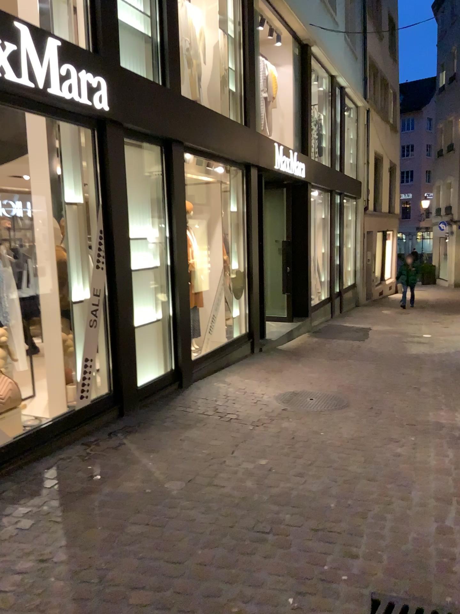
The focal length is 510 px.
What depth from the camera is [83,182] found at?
428 cm

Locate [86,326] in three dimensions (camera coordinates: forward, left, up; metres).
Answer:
(4.15, 1.16, -0.21)

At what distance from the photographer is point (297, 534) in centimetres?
255

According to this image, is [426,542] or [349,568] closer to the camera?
[349,568]

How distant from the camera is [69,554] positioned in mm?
2398

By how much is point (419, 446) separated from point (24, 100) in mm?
3596

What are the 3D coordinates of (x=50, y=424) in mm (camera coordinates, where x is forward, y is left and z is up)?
(3697, 1297, -901)

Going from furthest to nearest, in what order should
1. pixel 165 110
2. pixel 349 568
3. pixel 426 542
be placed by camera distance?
1. pixel 165 110
2. pixel 426 542
3. pixel 349 568

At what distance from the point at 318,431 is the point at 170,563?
6.44 feet

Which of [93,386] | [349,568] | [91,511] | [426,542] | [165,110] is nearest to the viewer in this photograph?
[349,568]

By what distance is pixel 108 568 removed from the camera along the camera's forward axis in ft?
7.54

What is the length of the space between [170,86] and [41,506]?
3.74m

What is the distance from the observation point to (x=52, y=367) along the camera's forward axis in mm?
4473

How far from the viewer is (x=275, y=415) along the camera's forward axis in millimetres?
4457

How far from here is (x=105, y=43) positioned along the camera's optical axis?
4211 millimetres

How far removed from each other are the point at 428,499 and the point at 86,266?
3.01 metres

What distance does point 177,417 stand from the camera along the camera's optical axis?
4375 mm

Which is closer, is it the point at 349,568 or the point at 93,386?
the point at 349,568

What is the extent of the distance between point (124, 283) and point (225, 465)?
183 cm

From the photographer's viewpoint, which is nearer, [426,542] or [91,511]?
[426,542]

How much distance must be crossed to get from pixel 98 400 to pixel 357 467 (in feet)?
6.88

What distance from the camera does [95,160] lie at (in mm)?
4191

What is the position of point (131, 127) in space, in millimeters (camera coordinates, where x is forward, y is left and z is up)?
(4230, 808, 1436)
